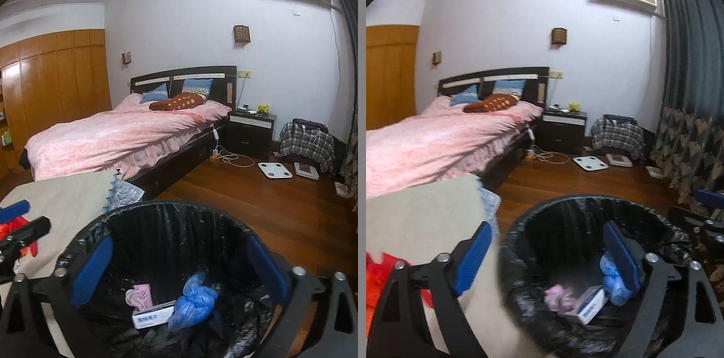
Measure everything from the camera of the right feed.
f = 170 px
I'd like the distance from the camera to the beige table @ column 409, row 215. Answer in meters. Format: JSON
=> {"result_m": 0.292}
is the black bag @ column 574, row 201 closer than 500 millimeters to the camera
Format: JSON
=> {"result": true}
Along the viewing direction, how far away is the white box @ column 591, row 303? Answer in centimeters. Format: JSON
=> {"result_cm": 25.8}
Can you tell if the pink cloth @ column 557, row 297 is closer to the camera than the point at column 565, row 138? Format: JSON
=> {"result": true}
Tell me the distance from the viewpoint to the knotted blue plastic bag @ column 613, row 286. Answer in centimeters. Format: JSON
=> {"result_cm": 26.9}
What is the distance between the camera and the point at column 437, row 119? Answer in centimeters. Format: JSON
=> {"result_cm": 123.2}
